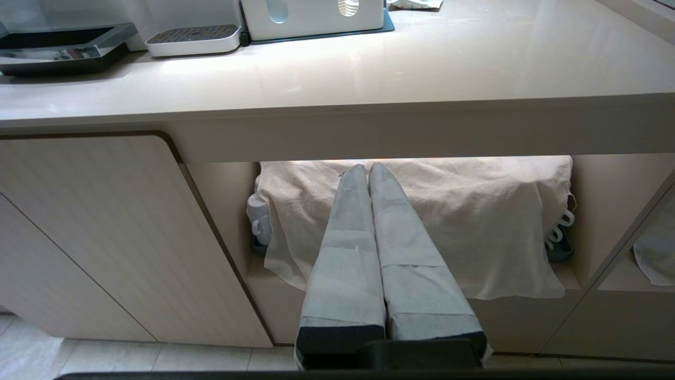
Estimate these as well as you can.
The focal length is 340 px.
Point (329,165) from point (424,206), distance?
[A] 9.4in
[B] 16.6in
A
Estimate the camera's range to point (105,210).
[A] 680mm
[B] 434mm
A
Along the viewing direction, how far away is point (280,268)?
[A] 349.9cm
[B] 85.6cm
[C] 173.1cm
B
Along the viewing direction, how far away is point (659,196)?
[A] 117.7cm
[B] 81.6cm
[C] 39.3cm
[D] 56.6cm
D
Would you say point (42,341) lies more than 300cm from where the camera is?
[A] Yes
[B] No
B
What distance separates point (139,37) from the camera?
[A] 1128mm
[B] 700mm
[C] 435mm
B
